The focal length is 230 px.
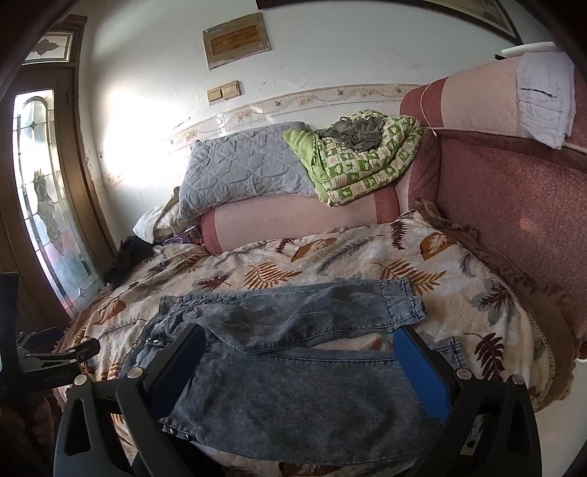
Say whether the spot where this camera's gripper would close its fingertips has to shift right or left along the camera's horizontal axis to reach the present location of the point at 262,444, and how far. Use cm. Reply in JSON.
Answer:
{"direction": "left", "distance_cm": 4.7}

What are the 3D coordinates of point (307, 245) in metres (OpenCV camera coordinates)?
(0.032, -0.044, 0.744)

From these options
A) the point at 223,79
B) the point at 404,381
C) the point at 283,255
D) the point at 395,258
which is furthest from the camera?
the point at 223,79

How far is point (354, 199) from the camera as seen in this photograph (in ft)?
2.542

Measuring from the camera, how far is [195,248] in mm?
877

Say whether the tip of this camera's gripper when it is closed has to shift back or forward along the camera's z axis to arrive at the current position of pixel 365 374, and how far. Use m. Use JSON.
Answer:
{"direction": "forward", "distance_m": 0.151}

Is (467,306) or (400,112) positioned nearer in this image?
(467,306)

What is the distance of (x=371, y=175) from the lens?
0.691 meters

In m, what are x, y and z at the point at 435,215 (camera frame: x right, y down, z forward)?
(0.451, -0.143, 0.627)

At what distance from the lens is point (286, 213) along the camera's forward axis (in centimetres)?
81.5

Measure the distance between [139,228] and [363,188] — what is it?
1009 millimetres

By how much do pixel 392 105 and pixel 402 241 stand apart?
73.4 centimetres

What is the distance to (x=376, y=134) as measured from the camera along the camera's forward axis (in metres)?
0.650

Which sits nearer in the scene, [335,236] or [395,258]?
[395,258]

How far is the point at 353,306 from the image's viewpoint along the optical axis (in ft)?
1.357

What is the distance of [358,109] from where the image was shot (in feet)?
2.812

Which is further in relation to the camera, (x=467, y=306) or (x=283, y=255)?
(x=283, y=255)

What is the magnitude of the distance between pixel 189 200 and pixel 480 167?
1.038m

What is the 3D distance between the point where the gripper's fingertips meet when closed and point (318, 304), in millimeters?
296

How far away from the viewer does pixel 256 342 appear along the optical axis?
0.368 m

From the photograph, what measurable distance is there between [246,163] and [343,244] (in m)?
0.478

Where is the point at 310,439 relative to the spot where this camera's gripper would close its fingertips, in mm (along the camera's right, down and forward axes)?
(15, 194, 90)

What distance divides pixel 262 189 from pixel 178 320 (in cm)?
54.2

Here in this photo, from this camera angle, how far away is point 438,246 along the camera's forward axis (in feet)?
1.768

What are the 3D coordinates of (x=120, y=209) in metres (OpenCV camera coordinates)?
(-1.177, -0.330, 1.131)

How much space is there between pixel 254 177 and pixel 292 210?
7.34 inches

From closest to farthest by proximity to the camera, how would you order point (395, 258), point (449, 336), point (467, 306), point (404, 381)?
point (404, 381), point (449, 336), point (467, 306), point (395, 258)
